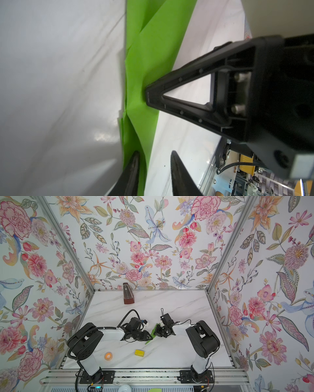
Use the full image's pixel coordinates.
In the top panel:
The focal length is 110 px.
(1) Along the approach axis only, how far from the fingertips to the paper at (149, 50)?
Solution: Estimated 3.7 cm.
